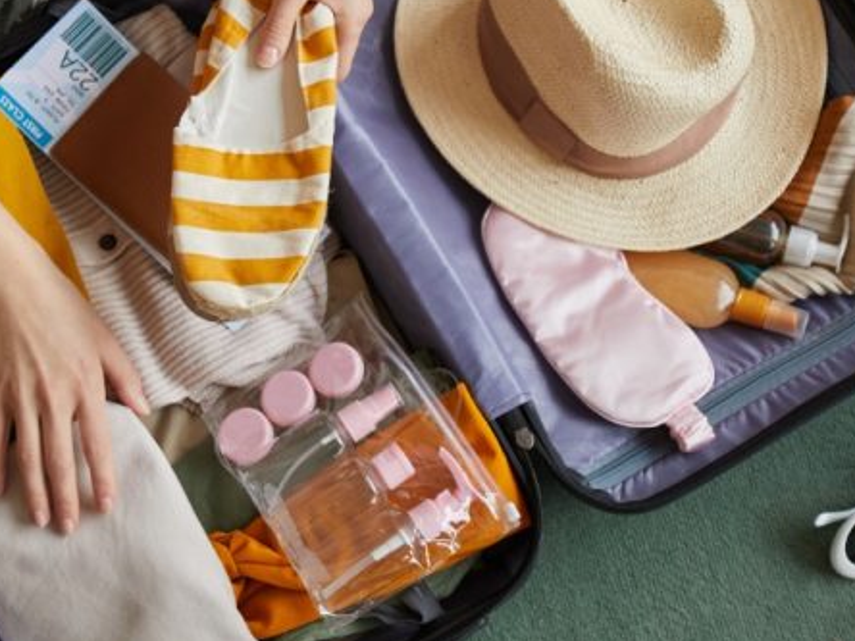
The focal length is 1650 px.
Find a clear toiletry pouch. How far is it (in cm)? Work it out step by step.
Pixel: (359, 464)
Edge pixels: (278, 368), (440, 568)
Span in the image = √((440 - 278)² + (568 - 368)²) = 257 px
True span ≈ 17.6 cm
Depth = focal length · true span / span in the image = 1650 · 17.6 / 257 = 113.0 cm
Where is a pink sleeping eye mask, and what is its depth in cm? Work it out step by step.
Pixel: (601, 330)
Edge pixels: (486, 216), (711, 435)
Span in the image = √((711 - 486)² + (435 - 216)²) = 314 px
True span ≈ 22.8 cm
Depth = focal length · true span / span in the image = 1650 · 22.8 / 314 = 119.8 cm
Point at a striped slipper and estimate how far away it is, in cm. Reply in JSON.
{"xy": [253, 154], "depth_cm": 104.9}
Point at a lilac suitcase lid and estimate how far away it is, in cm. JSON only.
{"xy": [447, 212], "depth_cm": 122.2}
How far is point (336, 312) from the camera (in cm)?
120.6
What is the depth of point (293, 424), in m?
1.135
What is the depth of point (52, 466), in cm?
105.8
